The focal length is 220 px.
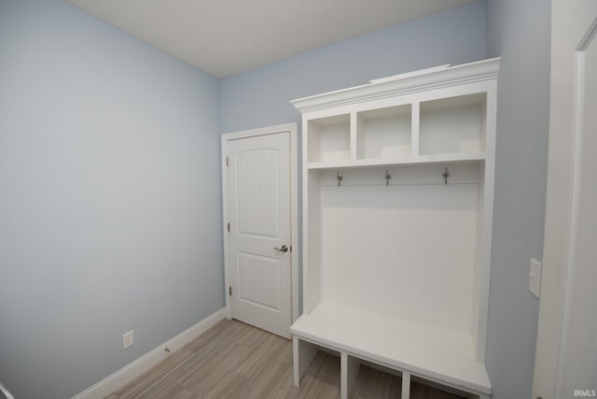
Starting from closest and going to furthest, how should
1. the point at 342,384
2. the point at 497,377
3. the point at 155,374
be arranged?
1. the point at 497,377
2. the point at 342,384
3. the point at 155,374

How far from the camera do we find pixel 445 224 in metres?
1.53

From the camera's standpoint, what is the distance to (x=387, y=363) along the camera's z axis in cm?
129

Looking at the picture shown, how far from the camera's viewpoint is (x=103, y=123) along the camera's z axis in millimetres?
1596

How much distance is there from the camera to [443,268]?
154 centimetres

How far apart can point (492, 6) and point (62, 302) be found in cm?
324

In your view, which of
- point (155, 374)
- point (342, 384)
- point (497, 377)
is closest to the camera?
point (497, 377)

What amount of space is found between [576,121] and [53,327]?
2612 millimetres

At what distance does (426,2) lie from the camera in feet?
4.74

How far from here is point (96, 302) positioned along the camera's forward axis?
62.2 inches

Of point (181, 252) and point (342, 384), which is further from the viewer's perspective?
point (181, 252)

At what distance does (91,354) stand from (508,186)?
2751 millimetres

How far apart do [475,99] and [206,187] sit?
2.38m

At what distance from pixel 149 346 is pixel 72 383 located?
0.49m

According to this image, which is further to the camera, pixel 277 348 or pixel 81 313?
pixel 277 348

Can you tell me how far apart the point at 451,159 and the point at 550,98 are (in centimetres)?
67

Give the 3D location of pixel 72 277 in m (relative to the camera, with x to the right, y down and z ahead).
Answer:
(-1.52, 0.52, 1.47)

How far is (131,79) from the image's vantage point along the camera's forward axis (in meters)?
1.76

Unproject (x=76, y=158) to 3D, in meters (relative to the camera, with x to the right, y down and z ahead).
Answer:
(-1.50, -0.28, 1.47)

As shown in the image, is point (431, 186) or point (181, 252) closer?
point (431, 186)

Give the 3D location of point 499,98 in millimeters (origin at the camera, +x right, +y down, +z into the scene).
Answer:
(1056, -529, 1147)

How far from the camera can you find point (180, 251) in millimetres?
2133

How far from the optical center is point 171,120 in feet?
6.66
